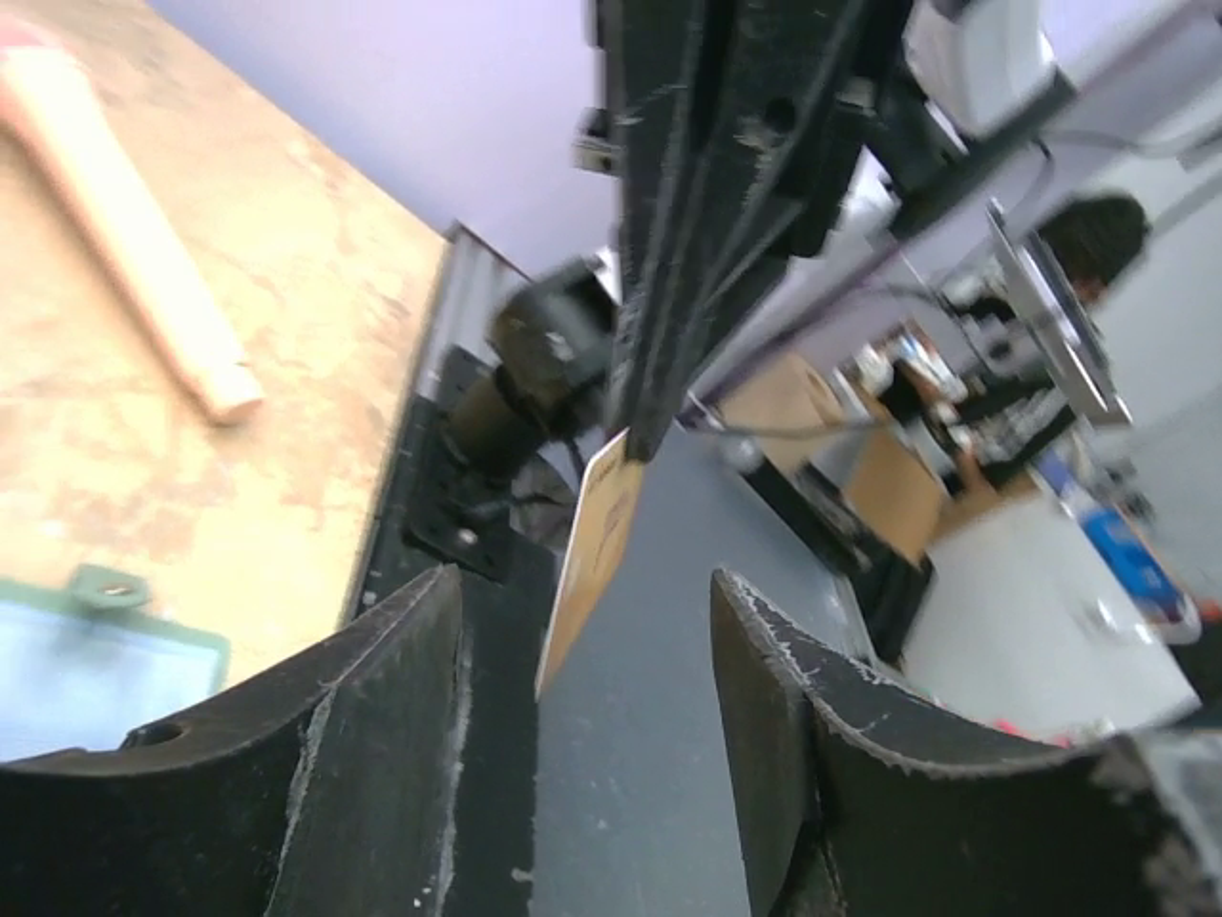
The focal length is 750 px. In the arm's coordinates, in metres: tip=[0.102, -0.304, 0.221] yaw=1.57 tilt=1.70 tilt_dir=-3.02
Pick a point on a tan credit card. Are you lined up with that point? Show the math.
Tan credit card: at (613, 478)
Going straight down, the gripper lands at: (162, 913)
Gap right in the picture ≈ 0.005 m
Gap up in the picture ≈ 0.037 m
Picture right, in the arm's axes = (cos(yaw), sin(yaw)) = (cos(1.57), sin(1.57)) = (0.001, 1.000)
Picture up, in the arm's axes = (-sin(yaw), cos(yaw)) = (-1.000, 0.001)
Move = gap right × picture right + gap up × picture up = 0.005 × (0.001, 1.000) + 0.037 × (-1.000, 0.001) = (-0.037, 0.005) m
New position = tip + move = (0.102, -0.304) + (-0.037, 0.005) = (0.065, -0.299) m
Distance to move = √((-0.037)² + 0.005²) = 0.037 m
Lined up (within 0.02 m)? 0.037 ≥ 0.02, so no
